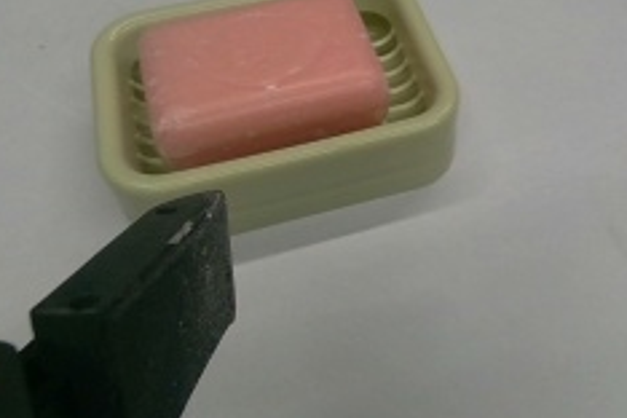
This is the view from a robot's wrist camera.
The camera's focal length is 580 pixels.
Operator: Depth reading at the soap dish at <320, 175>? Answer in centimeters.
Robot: 19.5
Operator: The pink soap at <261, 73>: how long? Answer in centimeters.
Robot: 7.3
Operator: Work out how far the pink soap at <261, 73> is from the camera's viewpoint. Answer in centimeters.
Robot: 18.7
